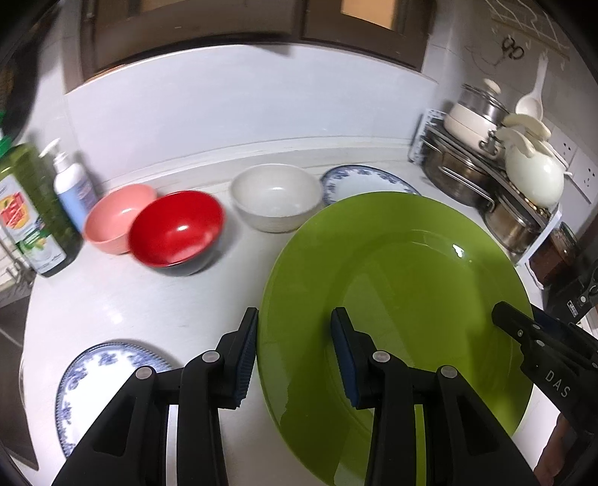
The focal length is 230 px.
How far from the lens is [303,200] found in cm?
34.4

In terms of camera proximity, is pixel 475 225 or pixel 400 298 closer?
pixel 400 298

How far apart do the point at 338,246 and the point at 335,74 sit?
357mm

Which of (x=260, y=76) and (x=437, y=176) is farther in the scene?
(x=437, y=176)

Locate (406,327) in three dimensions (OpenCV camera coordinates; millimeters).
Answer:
(70, 54, 132)

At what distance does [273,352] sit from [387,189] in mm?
409

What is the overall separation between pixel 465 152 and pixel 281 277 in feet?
1.638

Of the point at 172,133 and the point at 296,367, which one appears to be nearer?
the point at 296,367

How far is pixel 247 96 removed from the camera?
1.020 feet

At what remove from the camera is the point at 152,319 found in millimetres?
213

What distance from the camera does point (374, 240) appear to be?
0.530 ft

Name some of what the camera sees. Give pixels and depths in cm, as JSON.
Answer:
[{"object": "counter", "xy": [121, 300], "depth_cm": 22.0}, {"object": "white bowl", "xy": [276, 201], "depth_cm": 36.0}, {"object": "green plate", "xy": [404, 300], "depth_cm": 14.3}]

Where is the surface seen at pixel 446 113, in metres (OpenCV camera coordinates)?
(0.377, -0.337, 0.438)

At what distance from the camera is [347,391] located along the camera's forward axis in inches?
2.89

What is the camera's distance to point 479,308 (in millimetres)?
137

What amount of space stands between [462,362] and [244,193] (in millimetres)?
327

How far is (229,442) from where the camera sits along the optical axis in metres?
0.142

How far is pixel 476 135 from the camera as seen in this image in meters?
0.348
